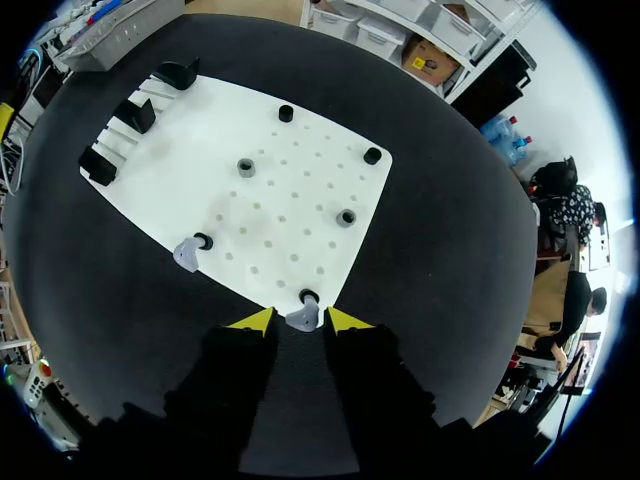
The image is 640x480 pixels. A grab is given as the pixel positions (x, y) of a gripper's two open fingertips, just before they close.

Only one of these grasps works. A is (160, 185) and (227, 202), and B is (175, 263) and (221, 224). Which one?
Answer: B

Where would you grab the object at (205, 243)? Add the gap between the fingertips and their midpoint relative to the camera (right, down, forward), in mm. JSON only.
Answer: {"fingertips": [[163, 246], [239, 259]], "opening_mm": 59, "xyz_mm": [-72, 13, 128]}

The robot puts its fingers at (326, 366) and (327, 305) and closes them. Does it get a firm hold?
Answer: No

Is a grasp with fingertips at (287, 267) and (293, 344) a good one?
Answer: Yes

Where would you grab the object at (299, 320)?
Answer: [[299, 271], [302, 339]]

